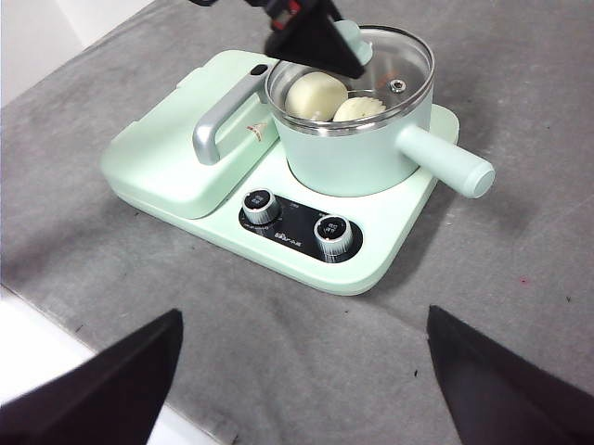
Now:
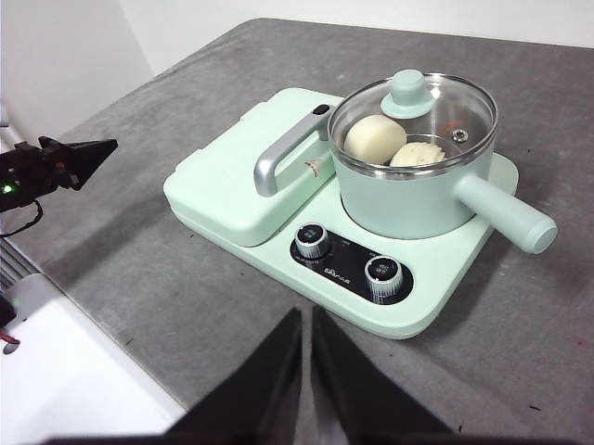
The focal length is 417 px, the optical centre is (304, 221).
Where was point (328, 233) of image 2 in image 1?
[275, 197]
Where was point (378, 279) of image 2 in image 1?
[328, 238]
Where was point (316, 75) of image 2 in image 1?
[255, 38]
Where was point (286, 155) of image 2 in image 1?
[225, 120]
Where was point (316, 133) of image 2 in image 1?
[255, 95]
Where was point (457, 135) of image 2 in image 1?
[394, 86]
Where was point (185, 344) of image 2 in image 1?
[138, 324]
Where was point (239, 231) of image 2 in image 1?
[184, 203]
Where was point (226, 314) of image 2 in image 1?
[180, 290]
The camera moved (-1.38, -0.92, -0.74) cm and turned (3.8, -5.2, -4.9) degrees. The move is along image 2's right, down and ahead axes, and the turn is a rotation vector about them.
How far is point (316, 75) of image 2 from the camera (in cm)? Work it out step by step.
In image 1: (255, 38)
Lens distortion: small
With the camera's turn undone = (255, 38) rotated by (-3.8, 5.2, 4.9) degrees = (308, 69)
Disparity in x = 308 - 316 = -8 px, too small to triangulate
Estimated depth ~ 80.7 cm
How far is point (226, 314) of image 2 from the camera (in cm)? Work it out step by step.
In image 1: (180, 290)
Lens distortion: small
With the camera's turn undone = (180, 290) rotated by (-3.8, 5.2, 4.9) degrees = (212, 308)
Disparity in x = 212 - 226 = -14 px
Pixels from centre = 212 - 304 = -92 px
Depth = (focal length * move right - pixels from centre * move ahead) / disparity = (417 * (-1.38) - (-92) * (-0.74)) / (-14) = (-575.46 - 68.08) / (-14) = -643.54 / (-14) = 46.0 cm
